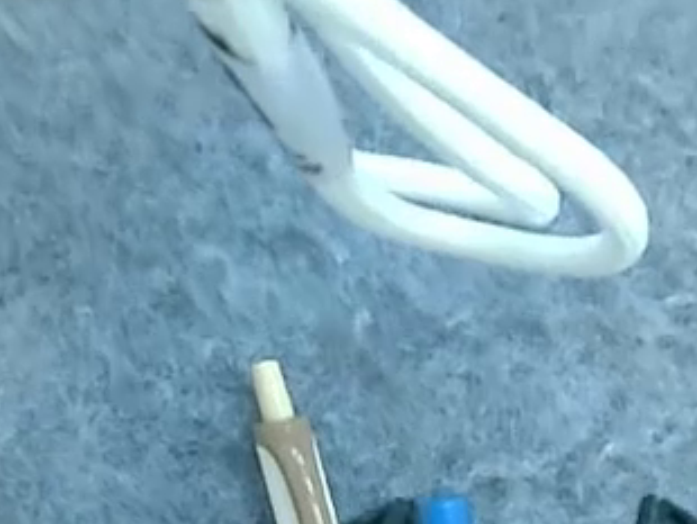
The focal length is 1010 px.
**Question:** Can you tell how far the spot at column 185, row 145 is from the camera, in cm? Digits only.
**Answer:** 21.7

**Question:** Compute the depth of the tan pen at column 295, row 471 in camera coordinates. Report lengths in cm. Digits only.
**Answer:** 18.9

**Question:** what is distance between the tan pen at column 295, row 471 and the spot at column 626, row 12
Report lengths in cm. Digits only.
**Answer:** 11.7

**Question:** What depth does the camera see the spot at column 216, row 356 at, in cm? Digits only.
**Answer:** 20.5

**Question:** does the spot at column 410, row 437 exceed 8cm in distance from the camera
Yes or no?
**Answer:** yes

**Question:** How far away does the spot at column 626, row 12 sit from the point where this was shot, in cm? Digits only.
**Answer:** 21.4

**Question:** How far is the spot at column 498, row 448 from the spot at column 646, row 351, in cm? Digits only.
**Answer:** 3.5

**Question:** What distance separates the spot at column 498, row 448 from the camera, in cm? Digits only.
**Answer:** 19.3

